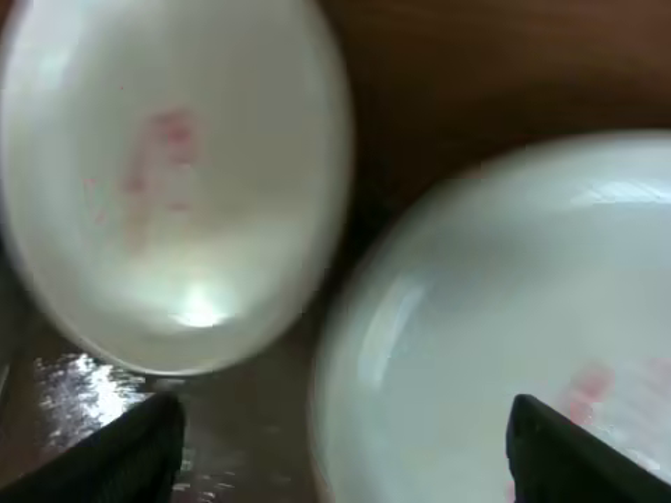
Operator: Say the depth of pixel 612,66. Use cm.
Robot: Approximately 16.4cm
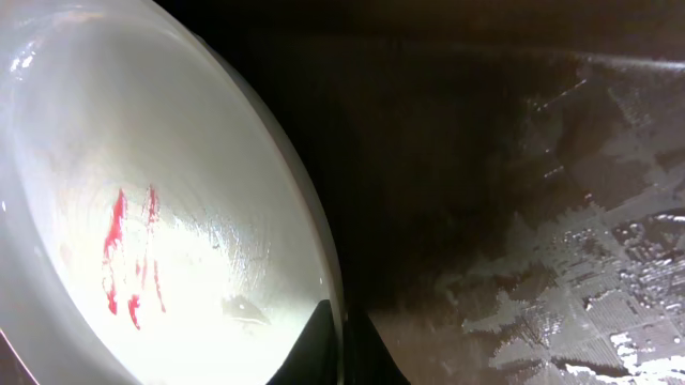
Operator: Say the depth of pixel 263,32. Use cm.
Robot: Approximately 9.6cm
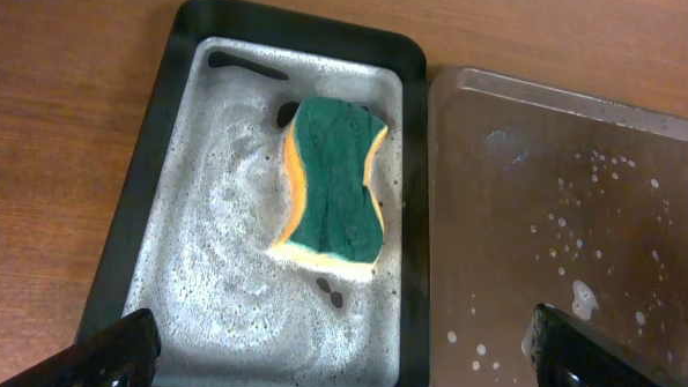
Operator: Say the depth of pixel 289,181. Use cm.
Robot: Approximately 27.3cm
